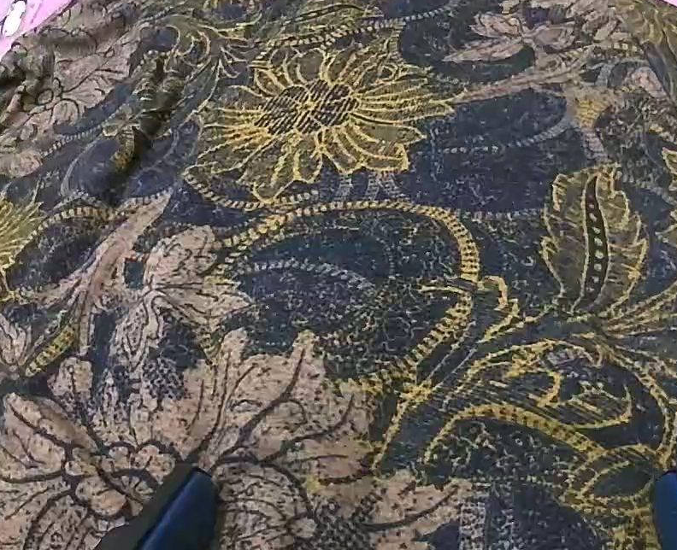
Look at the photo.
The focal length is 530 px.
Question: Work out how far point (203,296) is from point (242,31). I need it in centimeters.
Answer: 15.5 cm.

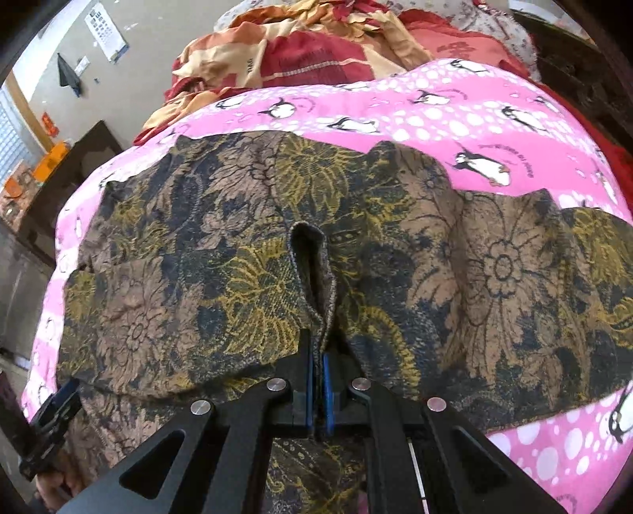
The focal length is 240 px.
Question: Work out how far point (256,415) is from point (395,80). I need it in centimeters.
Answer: 39.2 cm.

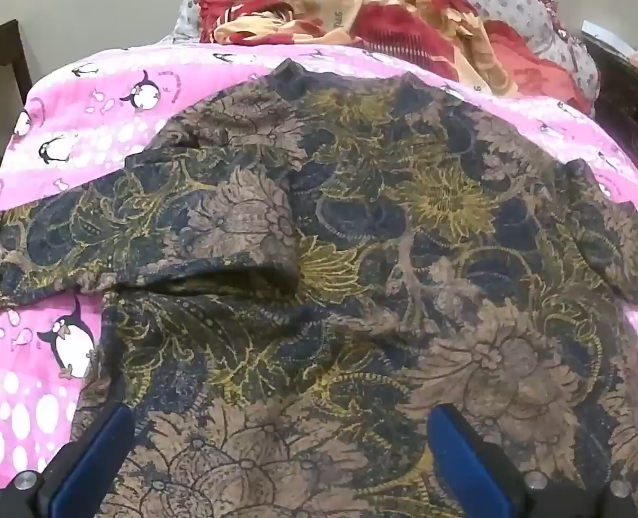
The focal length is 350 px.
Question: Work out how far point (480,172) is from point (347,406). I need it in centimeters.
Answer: 25.4 cm.

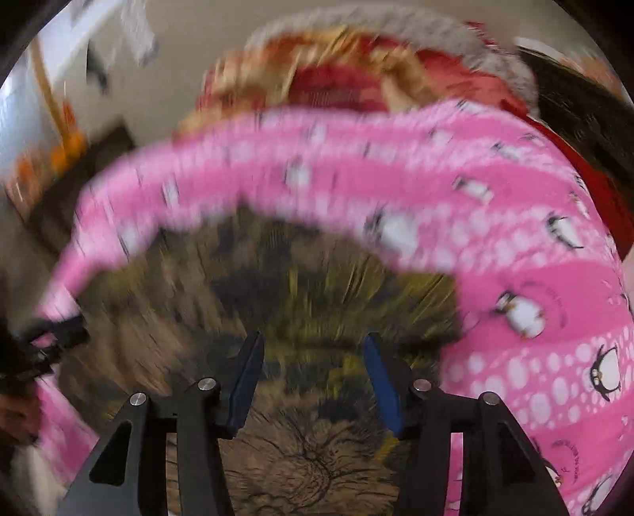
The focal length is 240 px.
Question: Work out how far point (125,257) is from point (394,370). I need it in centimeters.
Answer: 38.6 cm.

